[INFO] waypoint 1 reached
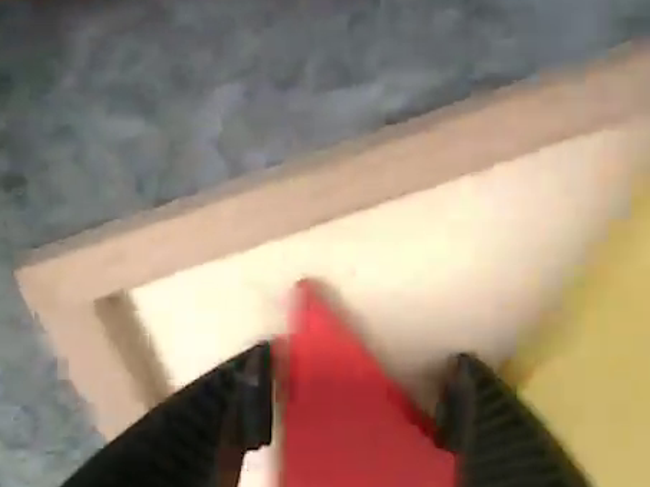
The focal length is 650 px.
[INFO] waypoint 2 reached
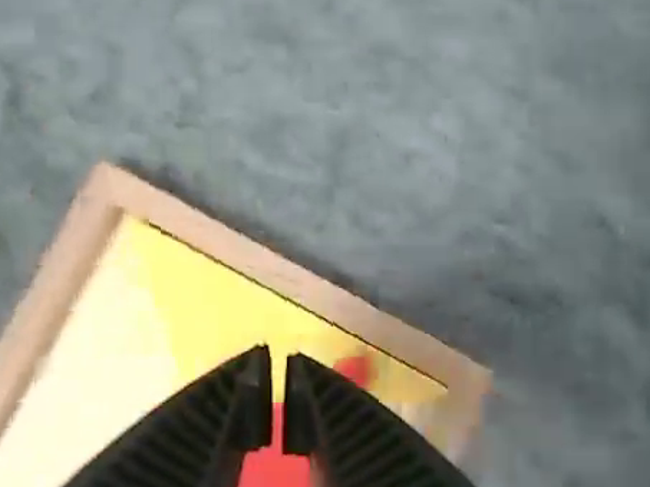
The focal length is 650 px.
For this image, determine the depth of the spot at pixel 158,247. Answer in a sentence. The camera sees the spot at pixel 158,247 at a depth of 0.178 m.
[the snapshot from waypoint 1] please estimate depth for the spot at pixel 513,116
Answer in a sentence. Relative to the camera, the spot at pixel 513,116 sits at a depth of 0.092 m.
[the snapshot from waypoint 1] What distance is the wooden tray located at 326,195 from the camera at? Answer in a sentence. From the lens, the wooden tray located at 326,195 is about 0.096 m away.
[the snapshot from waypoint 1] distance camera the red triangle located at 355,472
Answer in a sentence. Measured from the camera, the red triangle located at 355,472 is 0.125 m away.
